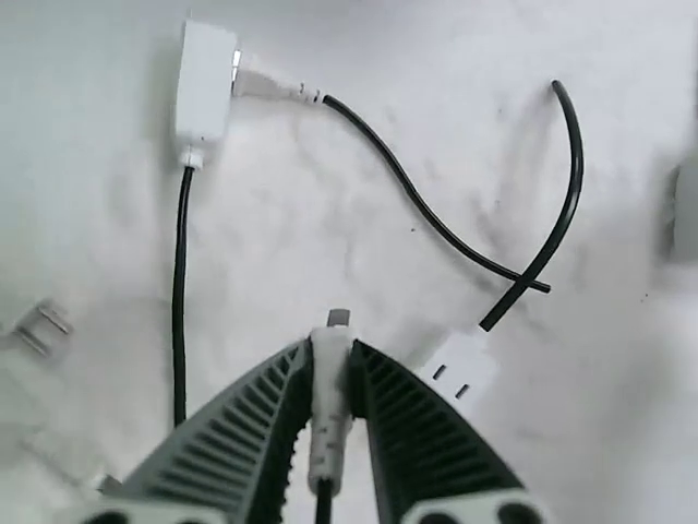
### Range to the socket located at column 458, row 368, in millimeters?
209 millimeters.

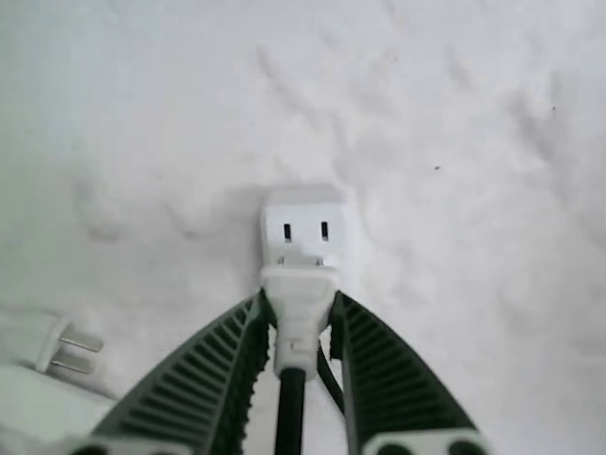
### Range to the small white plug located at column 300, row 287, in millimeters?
124 millimeters.

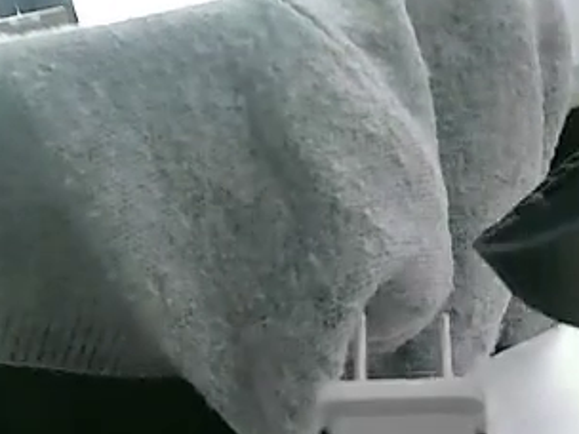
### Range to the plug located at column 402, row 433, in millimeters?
122 millimeters.

